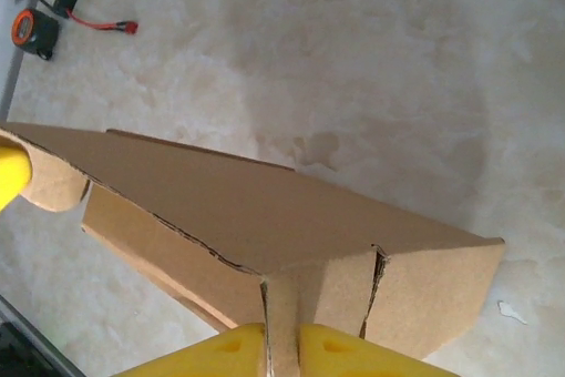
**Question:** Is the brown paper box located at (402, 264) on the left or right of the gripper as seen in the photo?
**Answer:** Right

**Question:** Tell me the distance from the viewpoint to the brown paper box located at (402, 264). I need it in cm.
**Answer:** 13.1 cm

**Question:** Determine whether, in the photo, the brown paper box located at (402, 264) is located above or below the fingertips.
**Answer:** Above

